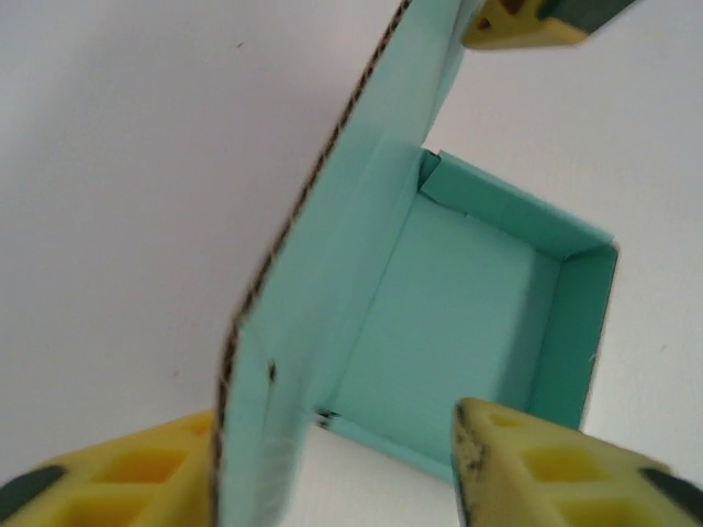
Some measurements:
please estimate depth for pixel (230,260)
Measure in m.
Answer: 0.229m
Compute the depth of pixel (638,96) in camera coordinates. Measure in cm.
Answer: 32.7cm
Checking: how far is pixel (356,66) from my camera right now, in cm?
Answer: 28.7cm
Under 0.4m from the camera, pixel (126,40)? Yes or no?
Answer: Yes
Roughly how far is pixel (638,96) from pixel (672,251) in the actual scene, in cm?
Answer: 12.9cm
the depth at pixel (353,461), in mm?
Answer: 207mm
